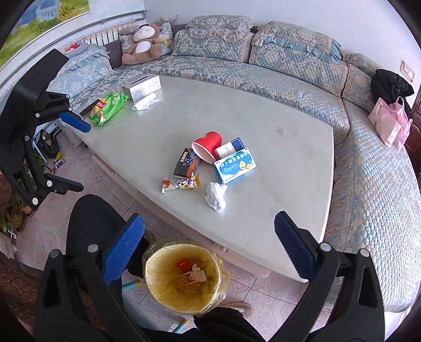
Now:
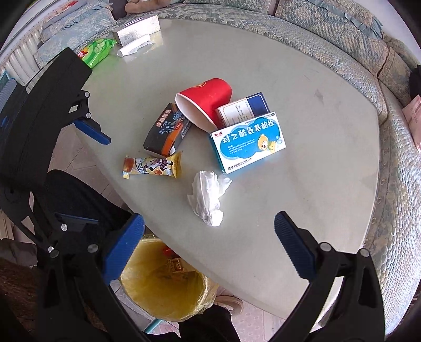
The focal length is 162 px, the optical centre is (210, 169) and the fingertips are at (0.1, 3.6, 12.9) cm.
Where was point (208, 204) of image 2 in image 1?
[217, 196]
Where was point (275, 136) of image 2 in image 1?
[248, 160]
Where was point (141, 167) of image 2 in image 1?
[175, 183]
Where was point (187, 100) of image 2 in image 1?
[199, 146]
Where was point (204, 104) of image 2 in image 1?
[208, 148]
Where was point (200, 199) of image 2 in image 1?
[213, 194]
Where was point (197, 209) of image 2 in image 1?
[211, 200]
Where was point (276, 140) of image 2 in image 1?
[250, 163]
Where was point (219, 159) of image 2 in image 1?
[219, 176]
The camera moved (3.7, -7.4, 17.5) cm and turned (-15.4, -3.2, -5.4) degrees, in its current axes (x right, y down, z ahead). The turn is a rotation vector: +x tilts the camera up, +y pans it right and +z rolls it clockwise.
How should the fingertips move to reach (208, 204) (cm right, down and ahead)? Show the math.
Match in image 1: (217, 196)
Lens distortion: small
Corrected for the turn = (217, 196) rotated by (15.4, 3.2, 5.4) degrees = (226, 153)
Shift in y = 153 - 204 = -51 px
Pixels from centre = 153 - 169 = -16 px
Depth = (focal length * move down - pixels from centre * move ahead) / shift = (162 * (-7.4) - (-16) * 17.5) / (-51) = (-1198.8 - (-280)) / (-51) = -918.8 / (-51) = 18.0 cm
Right of the camera = (x - centre x) * depth / focal length = (208 - 210) * 18.0 / 162 = -0.2 cm
Down from the camera = (y - centre y) * depth / focal length = (204 - 169) * 18.0 / 162 = 3.9 cm
From the fingertips = (right, down, depth) - fingertips = (-0.2, 3.9, 18.0) - (0.1, 3.6, 12.9) = (-0.3, 0.3, 5.1) cm
Between the fingers? no
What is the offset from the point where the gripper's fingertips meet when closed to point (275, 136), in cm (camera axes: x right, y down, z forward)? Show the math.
Match in image 1: (248, 160)
Lens distortion: too large to triangulate
Depth by eye: about 22.9 cm
Right of the camera: about 9.7 cm
Down from the camera: about -5.0 cm
From the fingertips = (right, down, depth) - fingertips = (9.7, -5.0, 22.9) - (0.1, 3.6, 12.9) = (9.6, -8.6, 10.0) cm
Between the fingers? no
